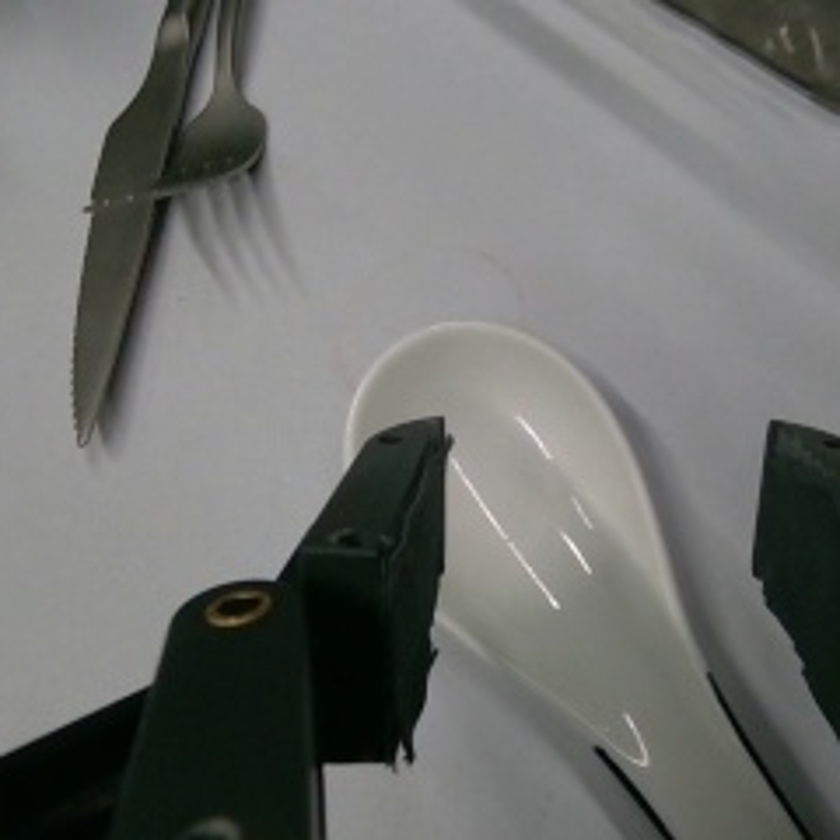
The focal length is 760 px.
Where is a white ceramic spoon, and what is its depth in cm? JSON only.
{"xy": [558, 586], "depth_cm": 12.4}
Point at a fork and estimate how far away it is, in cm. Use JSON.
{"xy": [222, 145], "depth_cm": 18.3}
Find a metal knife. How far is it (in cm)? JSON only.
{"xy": [145, 131], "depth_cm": 19.0}
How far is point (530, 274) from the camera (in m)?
0.15
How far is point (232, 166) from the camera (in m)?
0.18
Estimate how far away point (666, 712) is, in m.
0.11
